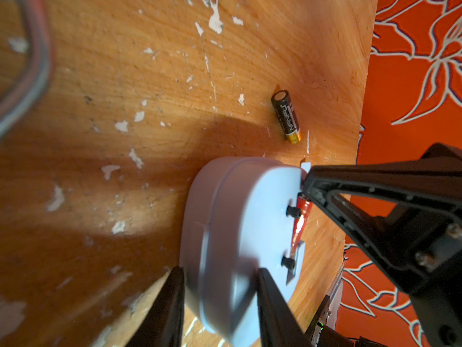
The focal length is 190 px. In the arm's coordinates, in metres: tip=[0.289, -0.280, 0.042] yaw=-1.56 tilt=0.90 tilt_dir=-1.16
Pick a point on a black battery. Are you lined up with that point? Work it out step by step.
Black battery: pixel (285, 119)
Going straight down, the gripper lands at: (225, 277)
Offset right in the image ~ 0.096 m
Offset up in the image ~ 0.076 m
Image right, in the arm's axes = (cos(yaw), sin(yaw)) = (cos(-1.56), sin(-1.56)) = (0.011, -1.000)
Image up, in the arm's axes = (-sin(yaw), cos(yaw)) = (1.000, 0.011)
Move = offset right * image right + offset up * image up = 0.096 * (0.011, -1.000) + 0.076 * (1.000, 0.011) = (0.077, -0.095) m
Target = tip + move = (0.289, -0.280) + (0.077, -0.095) = (0.366, -0.375) m
Length of the move = sqrt(0.077**2 + (-0.095)**2) = 0.122 m
Lined up (within 0.02 m)? 0.122 >= 0.02, so no
